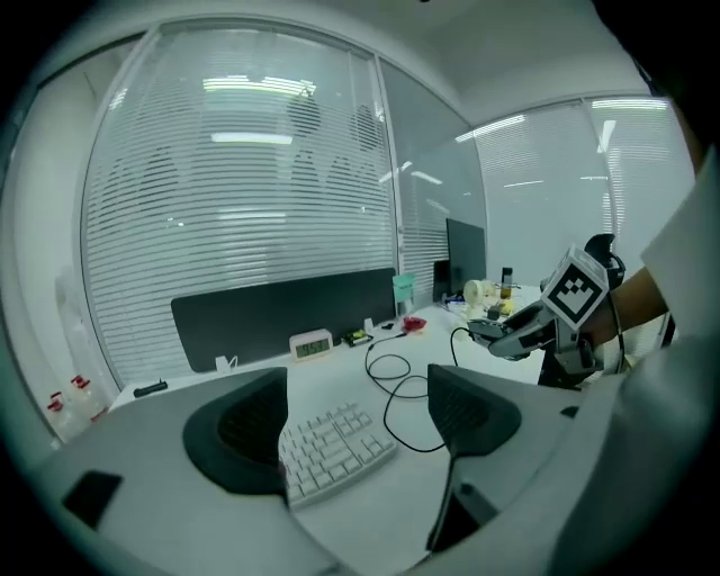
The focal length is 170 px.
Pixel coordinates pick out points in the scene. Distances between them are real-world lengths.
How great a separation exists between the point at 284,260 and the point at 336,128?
0.633 meters

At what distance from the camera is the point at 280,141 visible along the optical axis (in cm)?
49.1

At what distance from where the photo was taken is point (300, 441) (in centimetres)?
22.5

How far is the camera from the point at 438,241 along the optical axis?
101.3cm

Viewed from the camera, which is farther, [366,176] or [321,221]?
[366,176]

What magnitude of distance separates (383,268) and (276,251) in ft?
1.403

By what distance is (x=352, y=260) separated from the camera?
71.0 cm

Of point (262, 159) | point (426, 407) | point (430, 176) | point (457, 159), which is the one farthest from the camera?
point (457, 159)

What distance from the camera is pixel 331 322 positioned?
0.621m

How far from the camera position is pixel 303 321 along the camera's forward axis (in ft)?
1.843

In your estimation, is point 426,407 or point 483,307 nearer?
point 426,407

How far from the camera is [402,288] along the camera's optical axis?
0.792 m

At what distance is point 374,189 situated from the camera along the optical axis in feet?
2.391

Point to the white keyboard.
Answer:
(332, 451)

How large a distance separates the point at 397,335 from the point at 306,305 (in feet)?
1.216

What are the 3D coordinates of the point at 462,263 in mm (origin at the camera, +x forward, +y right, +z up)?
(904, 598, 134)

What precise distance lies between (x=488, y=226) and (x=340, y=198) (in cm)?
172.0

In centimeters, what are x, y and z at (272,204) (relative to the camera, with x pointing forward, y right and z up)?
(51.9, -30.3, 28.7)
